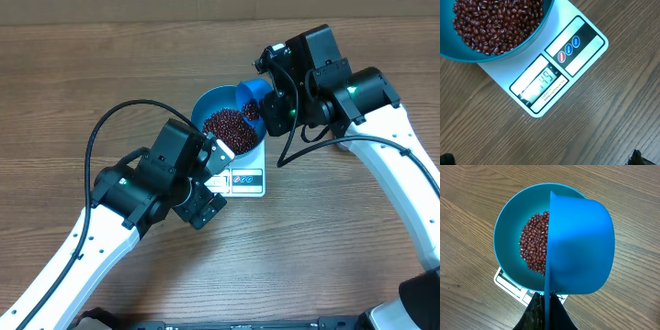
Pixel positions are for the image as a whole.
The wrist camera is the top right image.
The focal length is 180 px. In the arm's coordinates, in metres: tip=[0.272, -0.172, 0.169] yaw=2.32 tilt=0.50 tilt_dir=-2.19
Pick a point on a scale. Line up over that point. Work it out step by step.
Scale: at (580, 47)
Where the gripper would land: (557, 127)
Gap right in the image ≈ 0.033 m
Gap up in the image ≈ 0.114 m
Image right, in the arm's axes = (cos(yaw), sin(yaw)) = (cos(2.32), sin(2.32)) = (-0.681, 0.732)
Image up, in the arm's axes = (-sin(yaw), cos(yaw)) = (-0.732, -0.681)
Move = gap right × image right + gap up × image up = 0.033 × (-0.681, 0.732) + 0.114 × (-0.732, -0.681) = (-0.106, -0.053) m
New position = tip + move = (0.272, -0.172) + (-0.106, -0.053) = (0.166, -0.225) m
Distance to move = √((-0.106)² + (-0.053)²) = 0.119 m
Lined up before the move (within 0.02 m)? 0.119 ≥ 0.02, so no
